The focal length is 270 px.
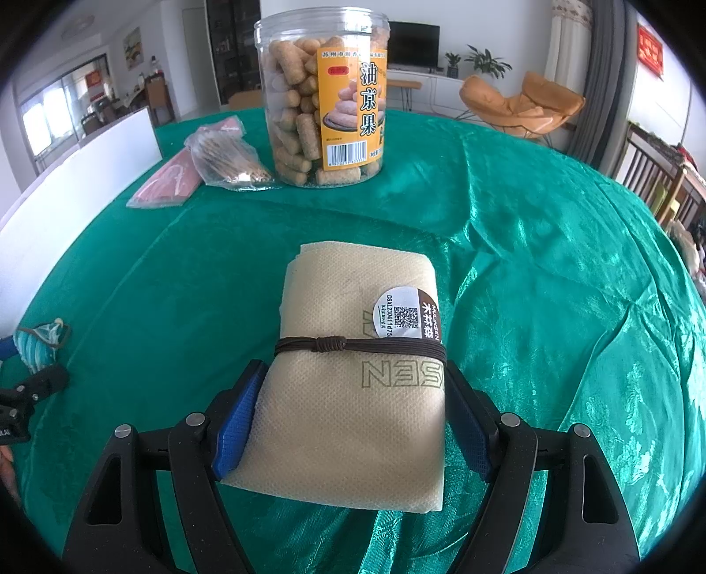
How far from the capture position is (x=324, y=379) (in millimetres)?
88

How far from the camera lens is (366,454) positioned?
73mm

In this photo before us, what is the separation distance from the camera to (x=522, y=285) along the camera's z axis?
149 mm

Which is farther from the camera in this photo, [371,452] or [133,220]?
[133,220]

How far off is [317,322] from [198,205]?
19.2 cm

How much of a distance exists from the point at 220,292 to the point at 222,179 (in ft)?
0.381

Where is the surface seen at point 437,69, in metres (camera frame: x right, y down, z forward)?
(0.811, -2.080, 1.802)

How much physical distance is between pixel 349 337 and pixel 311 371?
1.8cm

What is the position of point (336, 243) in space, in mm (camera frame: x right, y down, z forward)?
(-6, -23, 125)

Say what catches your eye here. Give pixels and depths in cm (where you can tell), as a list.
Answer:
- orange chair (521, 103): 125.4 cm
- dark brown elastic band (353, 347)
- QR code (404, 316): 9.9 cm

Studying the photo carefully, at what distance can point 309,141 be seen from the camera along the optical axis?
0.185m

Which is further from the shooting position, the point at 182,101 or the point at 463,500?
the point at 182,101

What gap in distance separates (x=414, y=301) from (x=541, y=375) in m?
0.086

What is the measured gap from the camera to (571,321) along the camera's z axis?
5.15 inches

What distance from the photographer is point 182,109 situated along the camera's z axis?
2.728 meters

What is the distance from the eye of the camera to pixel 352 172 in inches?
8.26

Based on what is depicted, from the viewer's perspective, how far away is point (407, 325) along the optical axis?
0.097m
